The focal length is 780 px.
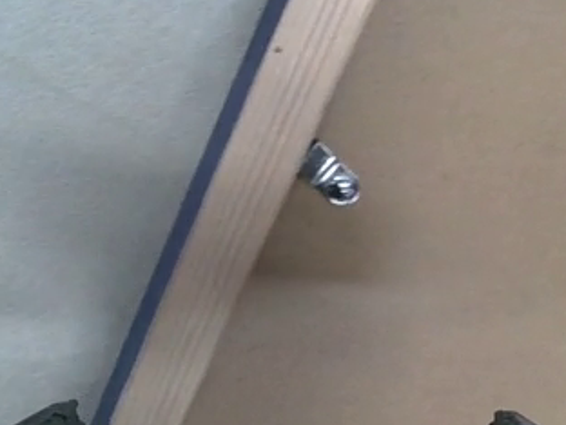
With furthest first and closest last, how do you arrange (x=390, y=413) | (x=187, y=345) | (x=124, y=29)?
(x=390, y=413) > (x=187, y=345) > (x=124, y=29)

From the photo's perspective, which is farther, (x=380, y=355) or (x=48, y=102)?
(x=380, y=355)

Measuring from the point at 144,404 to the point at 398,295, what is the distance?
0.066 meters

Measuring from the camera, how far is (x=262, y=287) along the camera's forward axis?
182mm

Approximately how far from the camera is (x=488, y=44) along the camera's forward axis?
0.174m

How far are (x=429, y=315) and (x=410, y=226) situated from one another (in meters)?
0.025

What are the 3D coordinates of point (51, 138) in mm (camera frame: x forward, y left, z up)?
(162, 46, 14)

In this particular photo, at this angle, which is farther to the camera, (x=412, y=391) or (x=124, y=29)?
(x=412, y=391)

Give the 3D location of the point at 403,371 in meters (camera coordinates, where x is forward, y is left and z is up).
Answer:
(0.197, -0.031, -0.041)

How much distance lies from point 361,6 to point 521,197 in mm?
61

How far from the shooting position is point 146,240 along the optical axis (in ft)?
0.568

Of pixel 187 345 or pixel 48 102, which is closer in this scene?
pixel 48 102

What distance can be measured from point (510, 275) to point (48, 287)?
0.364ft

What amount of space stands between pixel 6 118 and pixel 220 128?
0.042 meters

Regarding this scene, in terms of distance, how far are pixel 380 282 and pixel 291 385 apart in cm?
3.4

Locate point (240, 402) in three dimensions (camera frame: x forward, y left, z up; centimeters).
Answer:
(19.1, 1.0, -4.7)

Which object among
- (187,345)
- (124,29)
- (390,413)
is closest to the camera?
(124,29)

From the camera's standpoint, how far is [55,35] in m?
0.156

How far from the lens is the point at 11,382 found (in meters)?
0.177

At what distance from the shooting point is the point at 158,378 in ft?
0.590

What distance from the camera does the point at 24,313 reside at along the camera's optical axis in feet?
0.567

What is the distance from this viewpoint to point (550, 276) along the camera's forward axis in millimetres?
197

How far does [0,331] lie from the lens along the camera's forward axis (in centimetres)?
17.3
